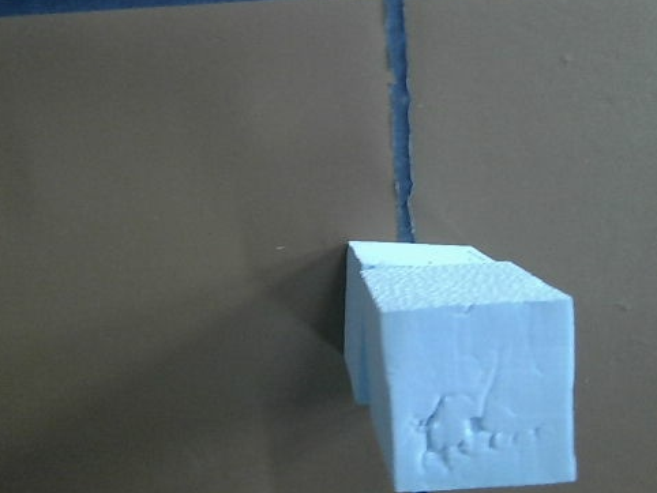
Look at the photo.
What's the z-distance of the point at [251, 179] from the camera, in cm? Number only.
30.4
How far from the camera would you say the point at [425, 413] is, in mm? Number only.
198
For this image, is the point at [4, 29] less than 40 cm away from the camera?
Yes.
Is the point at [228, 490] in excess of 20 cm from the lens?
Yes.
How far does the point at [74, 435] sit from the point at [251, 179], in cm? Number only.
16.0
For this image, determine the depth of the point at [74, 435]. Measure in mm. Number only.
321
